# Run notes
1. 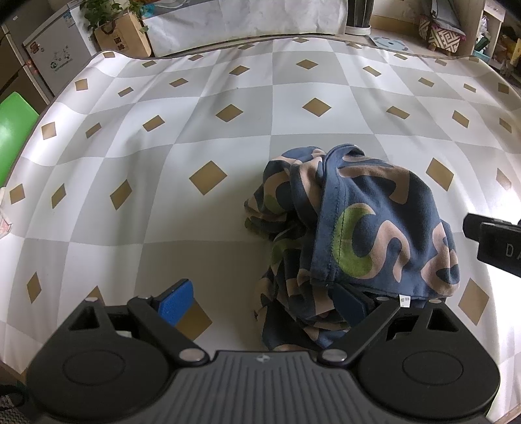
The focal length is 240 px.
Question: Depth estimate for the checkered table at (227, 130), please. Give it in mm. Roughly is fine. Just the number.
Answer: 407

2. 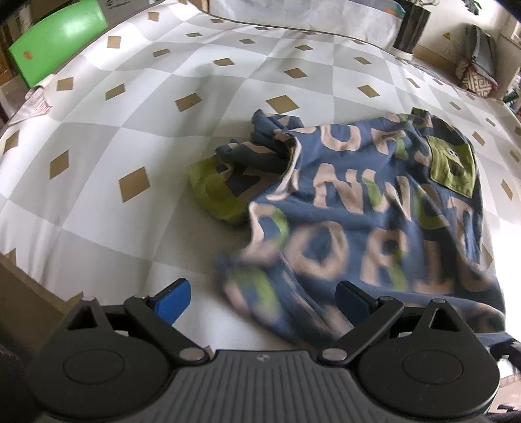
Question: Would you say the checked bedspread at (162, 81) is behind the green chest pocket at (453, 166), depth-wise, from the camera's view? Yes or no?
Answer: yes

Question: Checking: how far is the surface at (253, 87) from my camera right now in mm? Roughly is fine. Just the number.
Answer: 383

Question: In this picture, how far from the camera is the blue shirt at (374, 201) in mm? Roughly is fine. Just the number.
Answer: 255

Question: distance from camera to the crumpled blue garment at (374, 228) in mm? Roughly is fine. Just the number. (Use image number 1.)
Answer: 162

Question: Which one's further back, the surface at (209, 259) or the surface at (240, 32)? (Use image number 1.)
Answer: surface at (240, 32)

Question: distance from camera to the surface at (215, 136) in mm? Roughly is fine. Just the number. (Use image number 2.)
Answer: 324

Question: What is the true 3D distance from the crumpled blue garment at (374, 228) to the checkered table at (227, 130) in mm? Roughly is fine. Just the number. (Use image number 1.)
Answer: 332

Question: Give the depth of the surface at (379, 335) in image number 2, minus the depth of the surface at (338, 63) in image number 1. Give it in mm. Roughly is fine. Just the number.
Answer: -431

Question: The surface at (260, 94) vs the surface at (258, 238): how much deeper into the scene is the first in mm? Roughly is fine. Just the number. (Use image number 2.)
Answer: 139

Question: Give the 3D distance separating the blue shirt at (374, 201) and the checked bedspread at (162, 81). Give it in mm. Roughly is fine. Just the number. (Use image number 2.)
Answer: 452

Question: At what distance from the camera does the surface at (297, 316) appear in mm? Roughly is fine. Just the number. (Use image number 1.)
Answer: 205

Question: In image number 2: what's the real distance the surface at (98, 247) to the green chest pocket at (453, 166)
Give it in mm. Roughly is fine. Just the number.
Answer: 493

